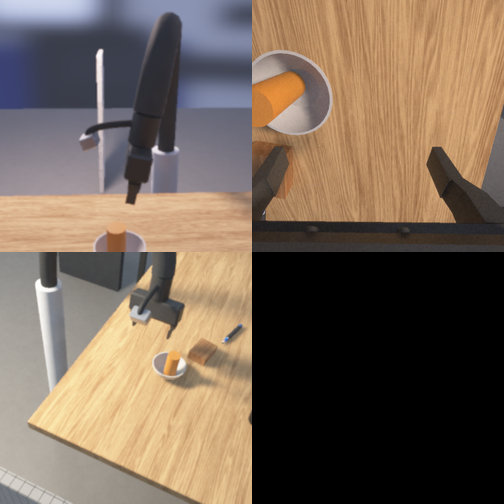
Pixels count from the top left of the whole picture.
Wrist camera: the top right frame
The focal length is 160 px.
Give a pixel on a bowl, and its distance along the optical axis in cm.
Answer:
[310, 101], 19.4 cm

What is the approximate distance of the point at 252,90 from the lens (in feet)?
0.36

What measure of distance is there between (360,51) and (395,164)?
0.556 feet

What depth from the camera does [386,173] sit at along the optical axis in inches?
10.40

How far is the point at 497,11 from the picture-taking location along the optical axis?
0.17 m

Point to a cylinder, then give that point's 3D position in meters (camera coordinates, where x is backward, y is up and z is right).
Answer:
(267, 98), at (-0.113, 0.021, -0.086)

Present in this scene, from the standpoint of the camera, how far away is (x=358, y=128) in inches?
8.76

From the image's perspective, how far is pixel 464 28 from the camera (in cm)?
17.2

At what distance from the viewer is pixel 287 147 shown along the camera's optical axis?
226mm

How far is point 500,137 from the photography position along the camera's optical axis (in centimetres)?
134.8

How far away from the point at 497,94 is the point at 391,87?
125 millimetres

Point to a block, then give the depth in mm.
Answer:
[259, 156], 202 mm

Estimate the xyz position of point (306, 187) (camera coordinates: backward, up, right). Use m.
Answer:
(-0.272, -0.103, -0.122)

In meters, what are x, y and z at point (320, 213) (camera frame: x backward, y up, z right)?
(-0.304, -0.158, -0.107)

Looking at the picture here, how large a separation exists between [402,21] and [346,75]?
0.08 m

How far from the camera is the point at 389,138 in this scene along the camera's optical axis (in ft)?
0.77

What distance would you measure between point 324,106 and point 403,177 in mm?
166
